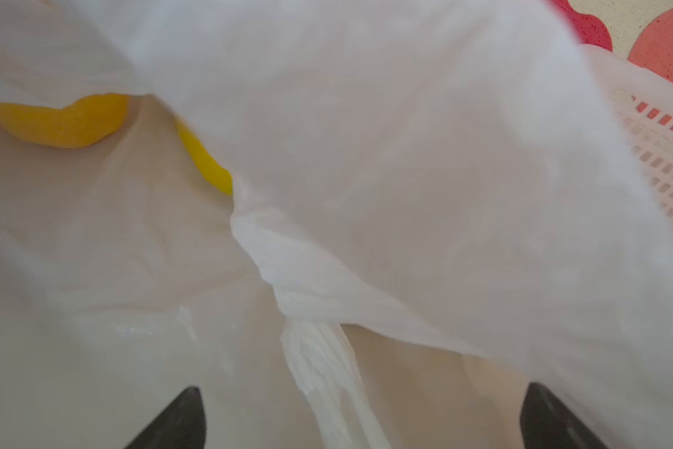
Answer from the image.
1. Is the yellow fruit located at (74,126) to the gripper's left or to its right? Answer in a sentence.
The side of the gripper that the yellow fruit located at (74,126) is on is the left.
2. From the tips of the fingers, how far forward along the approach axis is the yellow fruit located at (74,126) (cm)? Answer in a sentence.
Only counting the approach direction, the yellow fruit located at (74,126) is forward of the fingertip plane by 13.7 cm.
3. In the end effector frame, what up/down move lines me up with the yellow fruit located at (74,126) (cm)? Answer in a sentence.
On the wrist cam picture, the yellow fruit located at (74,126) is away from where the fingers aim, vertically, by 2.0 cm up.
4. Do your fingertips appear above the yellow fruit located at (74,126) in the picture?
No.
